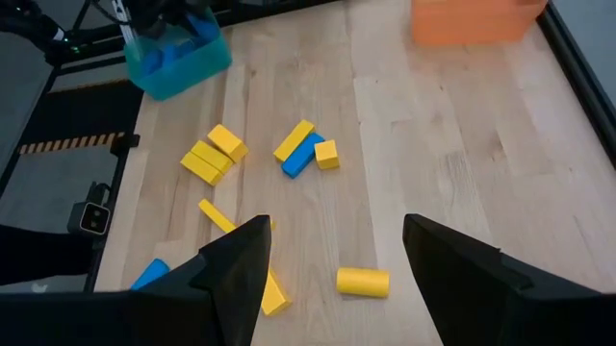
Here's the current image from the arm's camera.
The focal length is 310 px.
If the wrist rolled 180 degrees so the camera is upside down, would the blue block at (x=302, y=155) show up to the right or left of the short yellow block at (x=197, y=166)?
left
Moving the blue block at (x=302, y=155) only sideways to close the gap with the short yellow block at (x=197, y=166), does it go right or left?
left
